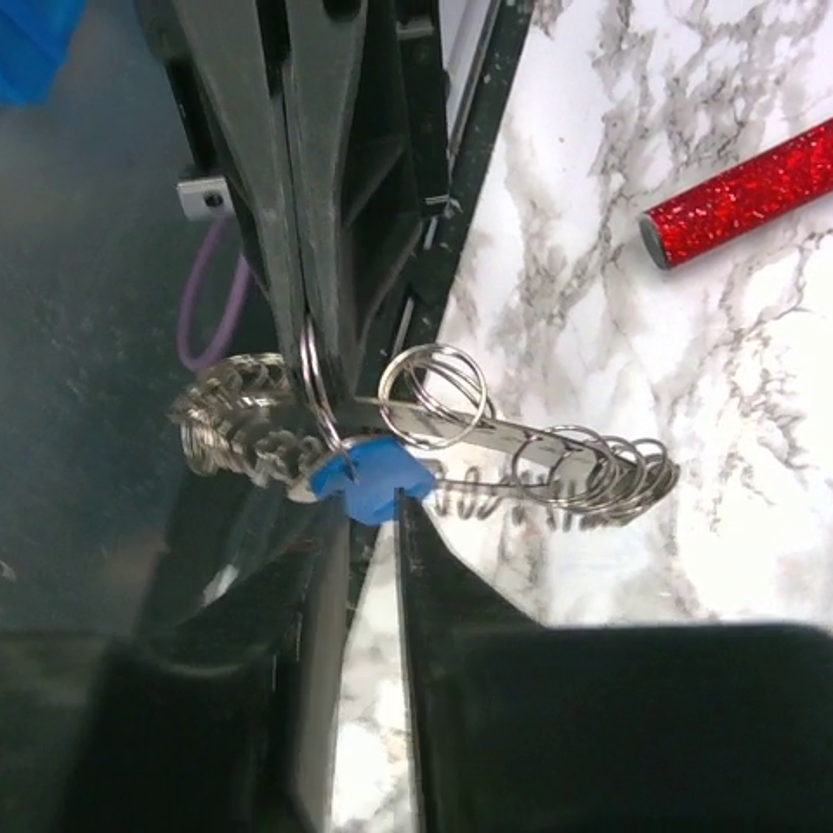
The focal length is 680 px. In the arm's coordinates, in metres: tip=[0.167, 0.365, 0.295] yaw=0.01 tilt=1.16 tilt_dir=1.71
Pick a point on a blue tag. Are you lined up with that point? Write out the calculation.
Blue tag: at (387, 469)
Spot straight below the gripper: (371, 510)
Offset right in the image ≈ 0.004 m
Offset up in the image ≈ 0.009 m
Image right, in the arm's axes = (cos(yaw), sin(yaw)) = (cos(0.01), sin(0.01)) = (1.000, 0.010)
Image up, in the arm's axes = (-sin(yaw), cos(yaw)) = (-0.010, 1.000)
Move = offset right * image right + offset up * image up = 0.004 * (1.000, 0.010) + 0.009 * (-0.010, 1.000) = (0.004, 0.009) m
Target = tip + move = (0.167, 0.365) + (0.004, 0.009) = (0.171, 0.374) m
Distance to move = sqrt(0.004^2 + 0.009^2) = 0.010 m
Lined up (within 0.02 m)? 0.010 < 0.02, so yes
